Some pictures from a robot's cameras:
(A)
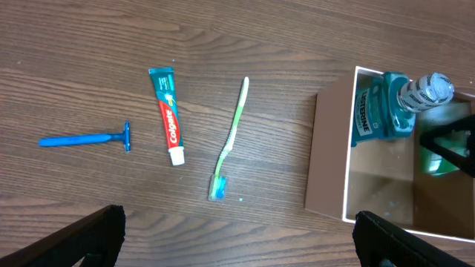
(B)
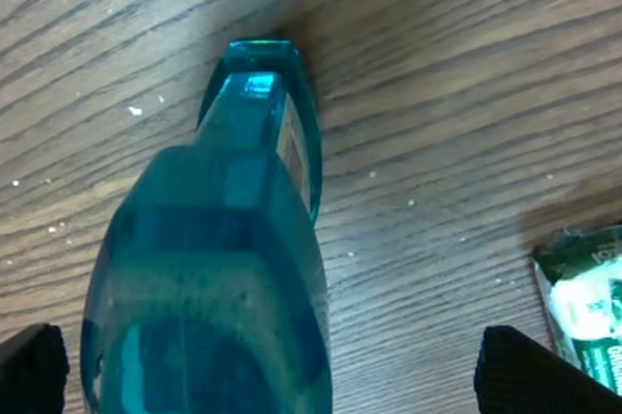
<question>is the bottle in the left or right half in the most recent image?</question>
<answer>left</answer>
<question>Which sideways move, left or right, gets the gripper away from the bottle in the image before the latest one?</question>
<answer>left</answer>
